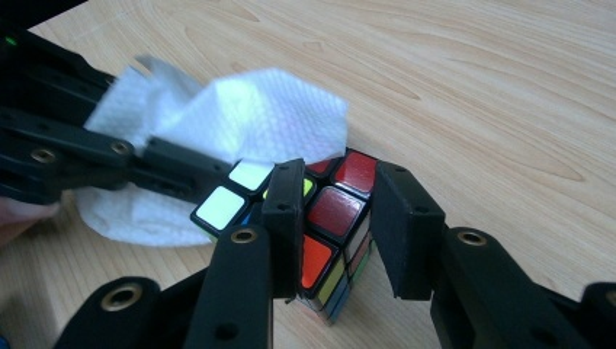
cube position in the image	<347, 175>
